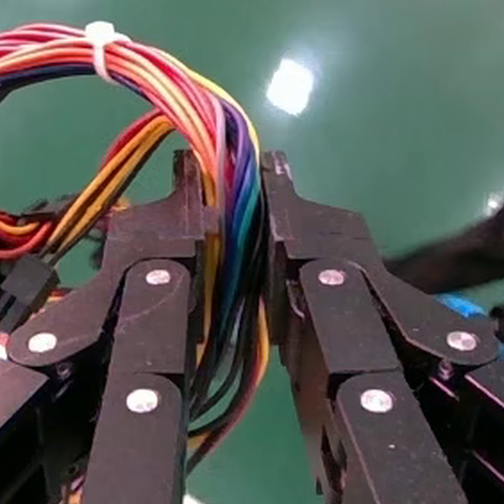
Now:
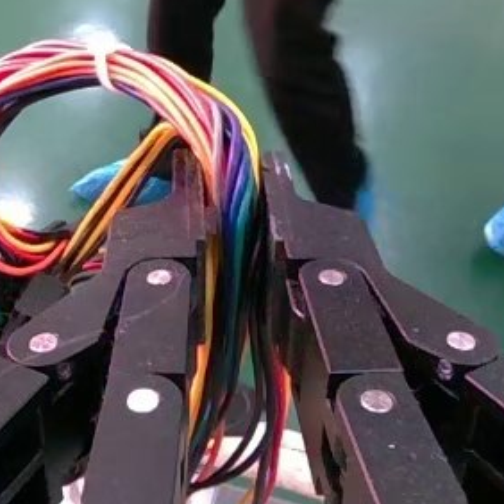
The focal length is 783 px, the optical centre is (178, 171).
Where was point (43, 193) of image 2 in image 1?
out of view
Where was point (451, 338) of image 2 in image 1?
on the gripper
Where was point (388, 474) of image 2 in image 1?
on the gripper
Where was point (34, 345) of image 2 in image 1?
on the gripper
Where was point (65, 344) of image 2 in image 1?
on the gripper
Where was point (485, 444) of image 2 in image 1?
on the gripper
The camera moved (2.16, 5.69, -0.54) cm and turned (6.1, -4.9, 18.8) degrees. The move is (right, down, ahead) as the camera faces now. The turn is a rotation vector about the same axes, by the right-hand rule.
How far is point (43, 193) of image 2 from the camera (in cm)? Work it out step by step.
Same point in image 1: out of view, so can't triangulate
Depth ≈ 177.3 cm
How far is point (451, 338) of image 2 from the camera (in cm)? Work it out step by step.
Same point in image 1: it moves with the camera, so can't triangulate
Depth ≈ 10.1 cm
